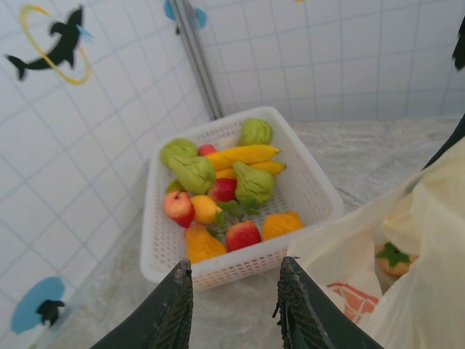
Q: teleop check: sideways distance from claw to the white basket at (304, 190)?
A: 11.1 centimeters to the right
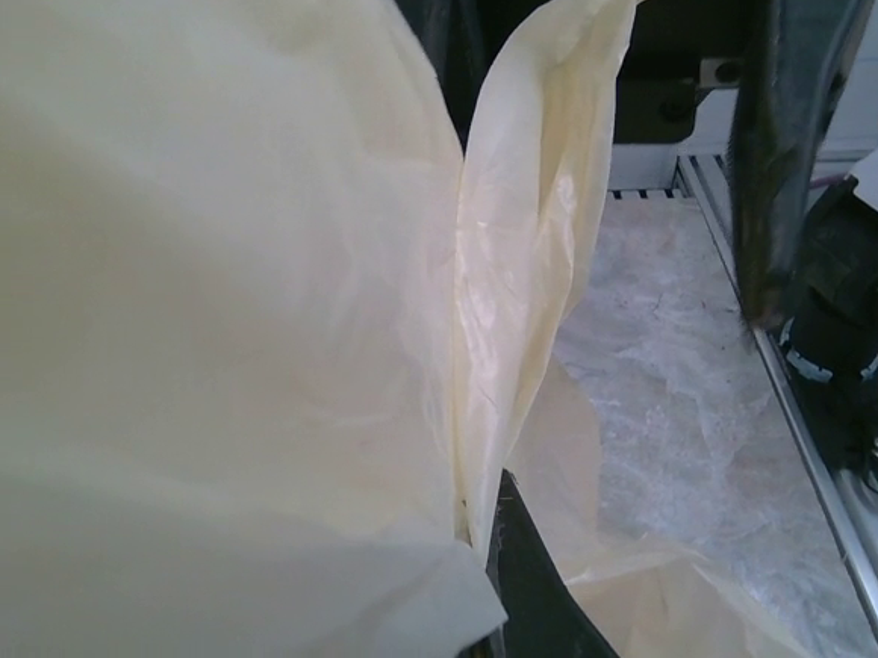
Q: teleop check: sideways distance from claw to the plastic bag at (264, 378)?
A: 4.4 centimeters to the left
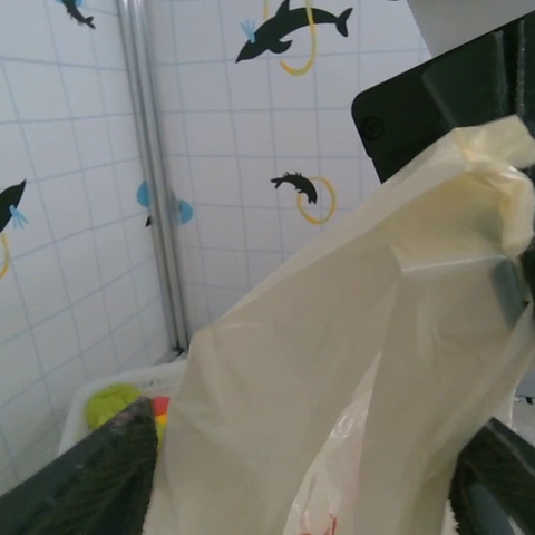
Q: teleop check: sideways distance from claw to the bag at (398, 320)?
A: 1.5 centimeters to the right
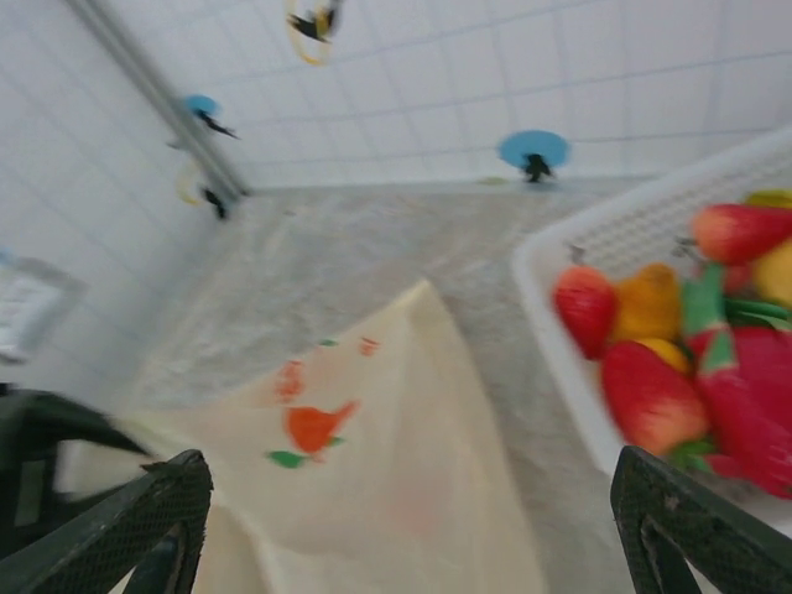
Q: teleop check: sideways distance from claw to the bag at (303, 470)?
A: 5.5 centimeters to the left
